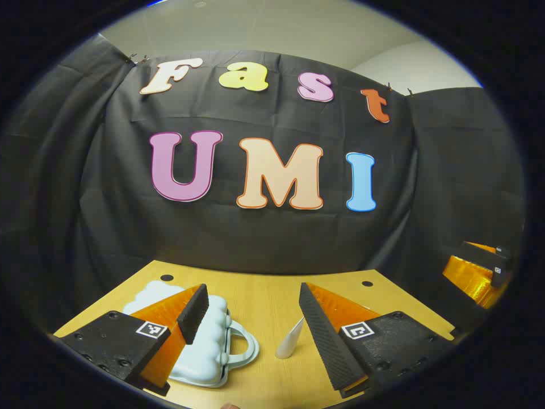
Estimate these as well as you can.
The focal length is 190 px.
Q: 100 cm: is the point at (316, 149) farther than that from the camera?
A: no
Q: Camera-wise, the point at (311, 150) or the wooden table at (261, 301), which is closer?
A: the wooden table at (261, 301)
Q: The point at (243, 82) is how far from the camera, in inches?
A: 24.5 in
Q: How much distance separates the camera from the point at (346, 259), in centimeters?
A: 73.0 cm
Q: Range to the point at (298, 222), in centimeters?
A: 68.3 cm
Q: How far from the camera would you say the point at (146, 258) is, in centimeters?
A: 64.5 cm
